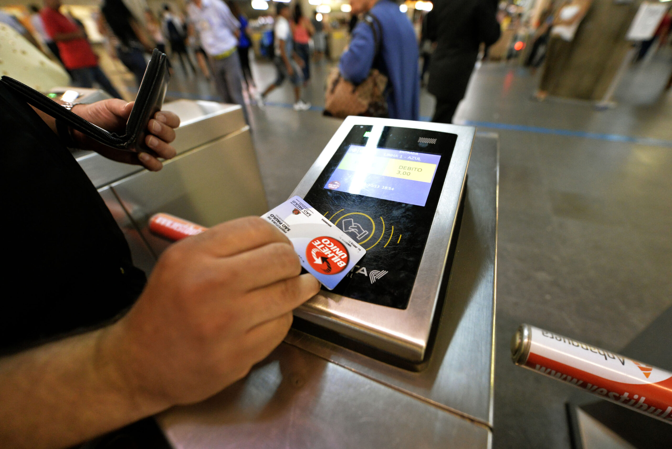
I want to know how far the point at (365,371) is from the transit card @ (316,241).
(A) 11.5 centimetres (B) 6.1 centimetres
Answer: A
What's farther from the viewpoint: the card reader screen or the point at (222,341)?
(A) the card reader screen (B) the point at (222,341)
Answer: A
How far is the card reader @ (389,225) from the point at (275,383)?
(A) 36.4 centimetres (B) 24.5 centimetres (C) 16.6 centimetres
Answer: C
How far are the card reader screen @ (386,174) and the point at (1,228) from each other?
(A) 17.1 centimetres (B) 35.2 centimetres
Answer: B
